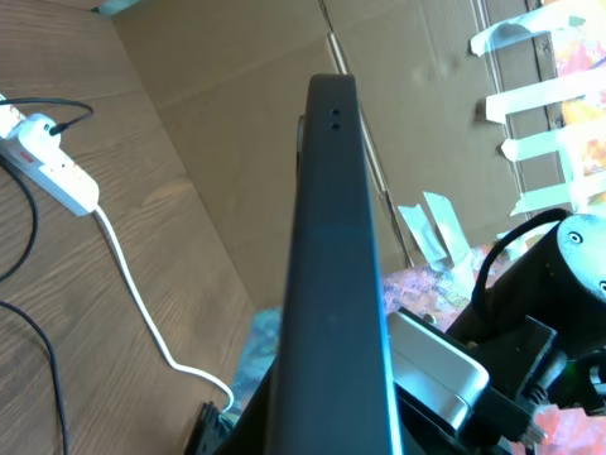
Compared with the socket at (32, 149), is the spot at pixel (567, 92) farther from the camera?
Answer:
yes
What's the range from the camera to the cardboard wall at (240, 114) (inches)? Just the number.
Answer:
37.6
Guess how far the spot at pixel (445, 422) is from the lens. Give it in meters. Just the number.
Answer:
0.134
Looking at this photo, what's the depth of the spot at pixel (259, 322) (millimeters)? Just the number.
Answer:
1157
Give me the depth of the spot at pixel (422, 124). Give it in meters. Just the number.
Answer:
0.935
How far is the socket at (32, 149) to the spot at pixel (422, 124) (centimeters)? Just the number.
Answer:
75.7
